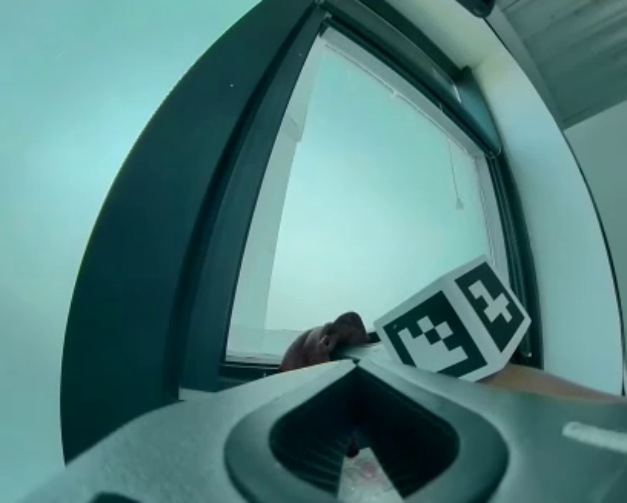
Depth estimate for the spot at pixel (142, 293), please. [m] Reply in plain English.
In camera coordinates, the spot at pixel (142, 293) has a depth of 0.15 m.
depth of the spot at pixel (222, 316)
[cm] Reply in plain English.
The estimated depth of the spot at pixel (222, 316) from the camera is 20 cm.
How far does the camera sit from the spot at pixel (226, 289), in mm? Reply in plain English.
The range from the camera to the spot at pixel (226, 289) is 207 mm.
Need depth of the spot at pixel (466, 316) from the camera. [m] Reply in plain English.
The z-distance from the camera to the spot at pixel (466, 316) is 0.11 m.
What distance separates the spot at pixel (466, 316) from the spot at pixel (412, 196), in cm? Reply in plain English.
Straight-line distance, the spot at pixel (466, 316) to the spot at pixel (412, 196): 45 cm.
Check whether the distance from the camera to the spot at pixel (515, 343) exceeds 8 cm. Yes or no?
yes
